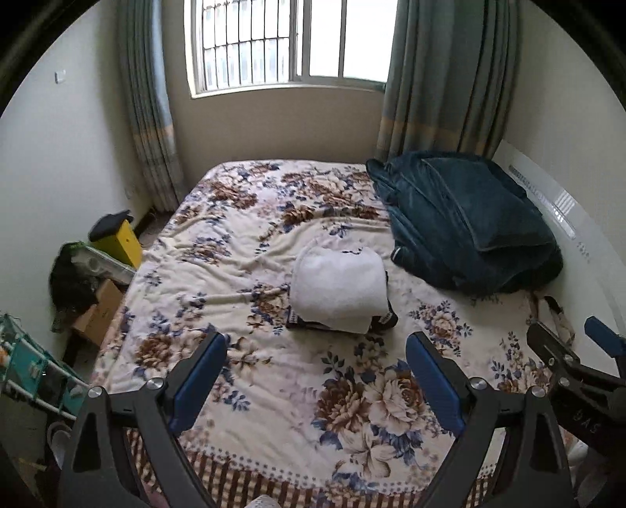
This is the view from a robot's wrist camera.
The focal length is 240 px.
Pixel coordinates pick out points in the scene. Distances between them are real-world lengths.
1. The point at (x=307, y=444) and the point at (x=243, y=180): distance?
127.9 centimeters
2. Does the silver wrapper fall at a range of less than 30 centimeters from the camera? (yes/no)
This image doesn't seem to have a silver wrapper in it.
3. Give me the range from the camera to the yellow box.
119.1 centimeters
